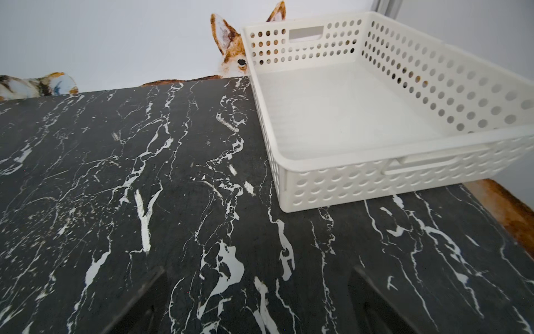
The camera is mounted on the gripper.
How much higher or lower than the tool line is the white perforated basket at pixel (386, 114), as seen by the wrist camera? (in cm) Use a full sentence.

The up/down move of the end effector in its own frame that lines it up with the white perforated basket is 3.3 centimetres up.

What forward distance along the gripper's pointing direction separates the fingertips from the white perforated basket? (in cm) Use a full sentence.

Projected onto the approach axis, the distance from the fingertips to the white perforated basket comes to 22.0 centimetres.

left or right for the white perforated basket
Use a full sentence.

From the hand's current position, the white perforated basket is to the right.

